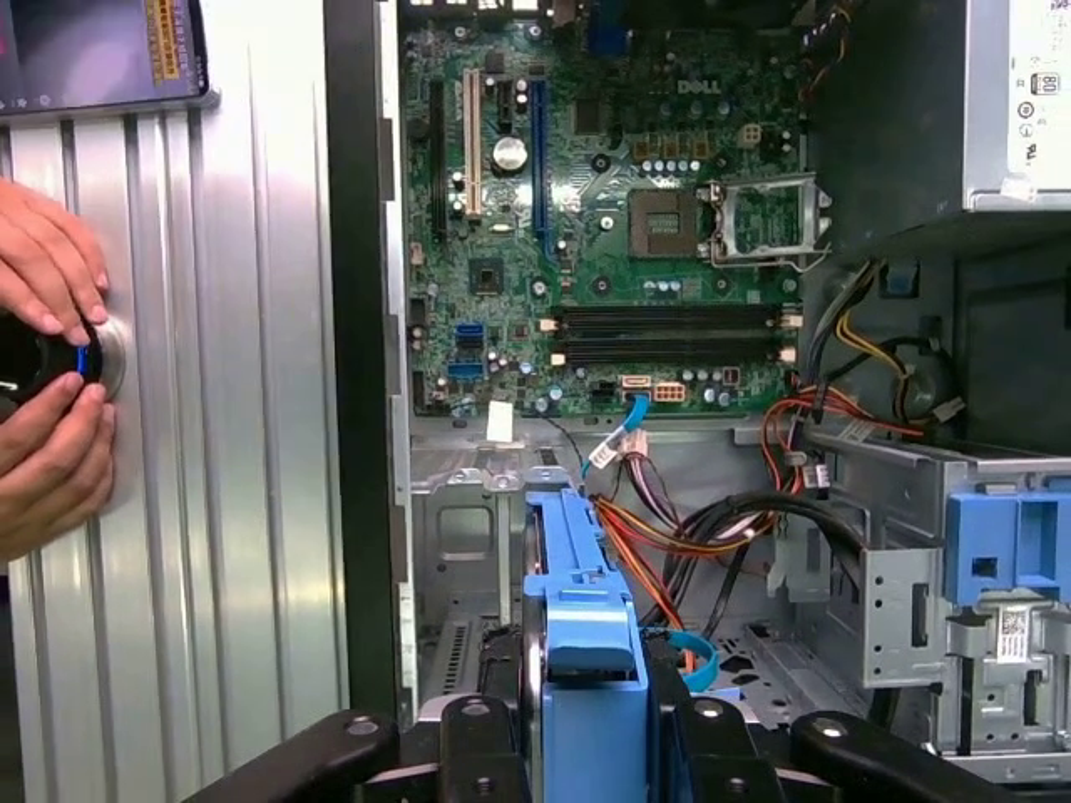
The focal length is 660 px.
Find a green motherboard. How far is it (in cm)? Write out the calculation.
Pixel: (571, 293)
Opposite edges: (604, 57), (604, 412)
Size in pixels = 412 − 57 = 355 px
True size ≈ 22.0 cm
Depth = focal length × true size ÷ size in pixels = 660 × 22.0 ÷ 355 = 40.9 cm
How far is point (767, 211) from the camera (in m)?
0.416
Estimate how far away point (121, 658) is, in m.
0.446
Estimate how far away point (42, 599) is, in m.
0.442
